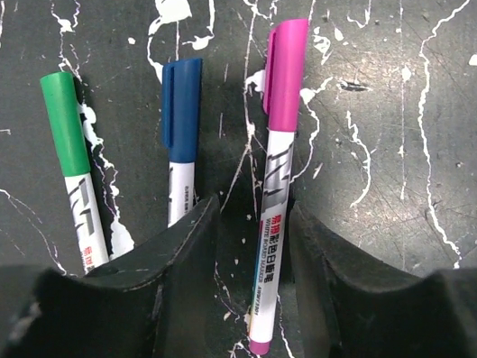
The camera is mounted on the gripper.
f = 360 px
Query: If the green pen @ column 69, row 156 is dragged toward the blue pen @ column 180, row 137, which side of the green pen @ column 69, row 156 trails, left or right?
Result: left
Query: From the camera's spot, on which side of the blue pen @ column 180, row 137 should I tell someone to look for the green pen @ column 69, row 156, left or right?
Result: left
